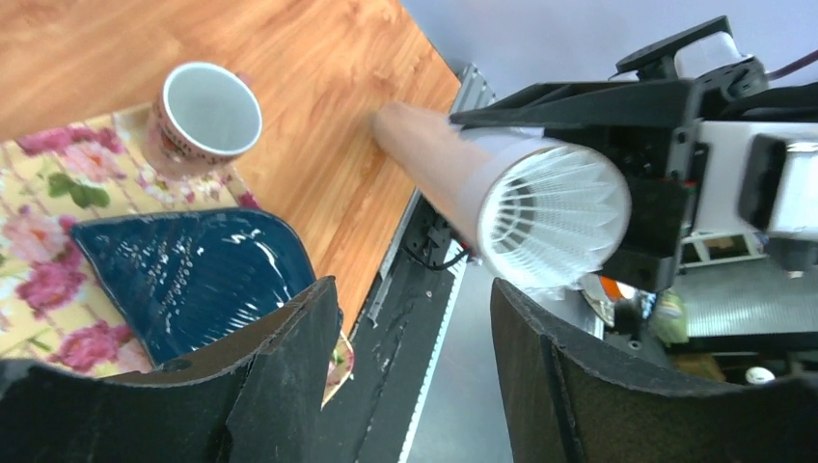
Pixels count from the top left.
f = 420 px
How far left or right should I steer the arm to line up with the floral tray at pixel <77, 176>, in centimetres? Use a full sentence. Laterally, the floral tray at pixel <77, 176> lies away from the gripper tips by 24 centimetres to the left.
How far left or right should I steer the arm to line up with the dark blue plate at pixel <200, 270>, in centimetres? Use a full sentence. Laterally, the dark blue plate at pixel <200, 270> lies away from the gripper tips by 17 centimetres to the left.
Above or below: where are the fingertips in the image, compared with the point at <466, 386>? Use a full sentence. In the image, the fingertips are above the point at <466, 386>.
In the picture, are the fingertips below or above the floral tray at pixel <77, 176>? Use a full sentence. In the picture, the fingertips are below the floral tray at pixel <77, 176>.
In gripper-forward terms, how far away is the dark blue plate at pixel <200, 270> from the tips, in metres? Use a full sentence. The approach-axis offset between the TCP and the dark blue plate at pixel <200, 270> is 0.10 metres.
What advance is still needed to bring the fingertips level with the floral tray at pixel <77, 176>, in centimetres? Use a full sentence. The floral tray at pixel <77, 176> lies ahead of the gripper tips, along the gripper axis, by 14 centimetres.
